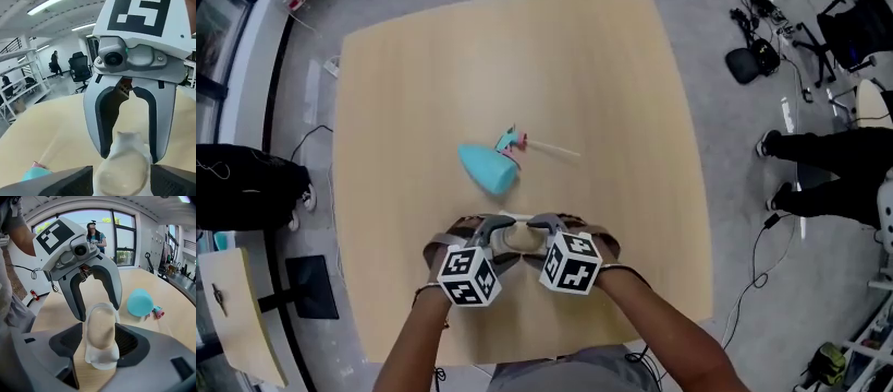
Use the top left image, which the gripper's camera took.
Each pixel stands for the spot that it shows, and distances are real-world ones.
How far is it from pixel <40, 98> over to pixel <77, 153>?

382.8 cm.

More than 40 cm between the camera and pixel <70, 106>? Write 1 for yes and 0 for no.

1

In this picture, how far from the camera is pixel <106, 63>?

12.1 cm.

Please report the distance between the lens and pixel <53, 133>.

33.5 cm.

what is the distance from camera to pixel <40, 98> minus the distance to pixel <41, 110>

289.5 cm.

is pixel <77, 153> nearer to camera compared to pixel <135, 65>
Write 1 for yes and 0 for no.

0

